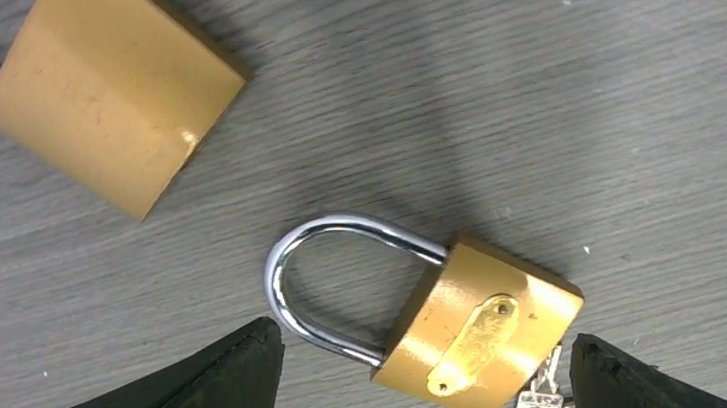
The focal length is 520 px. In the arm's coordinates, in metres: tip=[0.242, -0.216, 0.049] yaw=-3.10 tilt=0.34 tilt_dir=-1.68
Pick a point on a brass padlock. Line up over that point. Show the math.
Brass padlock: at (490, 309)
Spot straight below the gripper: (425, 297)
Gap right in the image ≈ 0.022 m
Gap up in the image ≈ -0.005 m
Image right, in the arm's axes = (cos(yaw), sin(yaw)) = (cos(-3.10), sin(-3.10)) = (-0.999, -0.042)
Image up, in the arm's axes = (-sin(yaw), cos(yaw)) = (0.042, -0.999)
Move = gap right × image right + gap up × image up = 0.022 × (-0.999, -0.042) + (-0.005) × (0.042, -0.999) = (-0.022, 0.004) m
Target = tip + move = (0.242, -0.216) + (-0.022, 0.004) = (0.220, -0.212) m
Length of the move = √((-0.022)² + 0.004²) = 0.022 m
Already lined up (within 0.02 m)? 0.022 ≥ 0.02, so no
